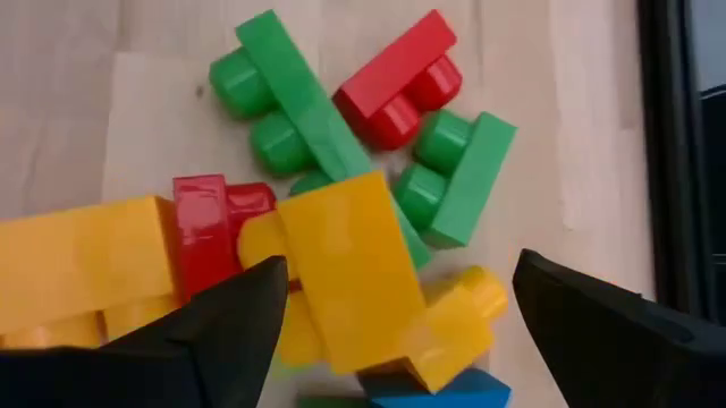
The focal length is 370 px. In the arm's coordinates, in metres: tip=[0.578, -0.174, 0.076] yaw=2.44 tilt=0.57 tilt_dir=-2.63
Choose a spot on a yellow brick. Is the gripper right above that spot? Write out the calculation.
Yellow brick: at (348, 256)
Where the gripper would land: (384, 267)
Error right in the image ≈ -0.012 m
Error up in the image ≈ 0.003 m
Image right, in the arm's axes = (cos(yaw), sin(yaw)) = (cos(2.44), sin(2.44)) = (-0.764, 0.645)
Image up, in the arm's axes = (-sin(yaw), cos(yaw)) = (-0.645, -0.764)
Move = error right * image right + error up * image up = -0.012 * (-0.764, 0.645) + 0.003 * (-0.645, -0.764) = (0.007, -0.010) m
Target = tip + move = (0.578, -0.174) + (0.007, -0.010) = (0.585, -0.184) m
Distance to move = sqrt(0.007^2 + (-0.010)^2) = 0.012 m
Lined up (within 0.02 m)? 0.012 < 0.02, so yes
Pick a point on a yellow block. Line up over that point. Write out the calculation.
Yellow block: at (86, 262)
Where the gripper would land: (384, 267)
Error right in the image ≈ -0.101 m
Error up in the image ≈ 0.001 m
Image right, in the arm's axes = (cos(yaw), sin(yaw)) = (cos(2.44), sin(2.44)) = (-0.764, 0.645)
Image up, in the arm's axes = (-sin(yaw), cos(yaw)) = (-0.645, -0.764)
Move = error right * image right + error up * image up = -0.101 * (-0.764, 0.645) + 0.001 * (-0.645, -0.764) = (0.077, -0.066) m
Target = tip + move = (0.578, -0.174) + (0.077, -0.066) = (0.655, -0.240) m
Distance to move = sqrt(0.077^2 + (-0.066)^2) = 0.101 m
Lined up to begin with (within 0.02 m)? 0.101 >= 0.02, so no
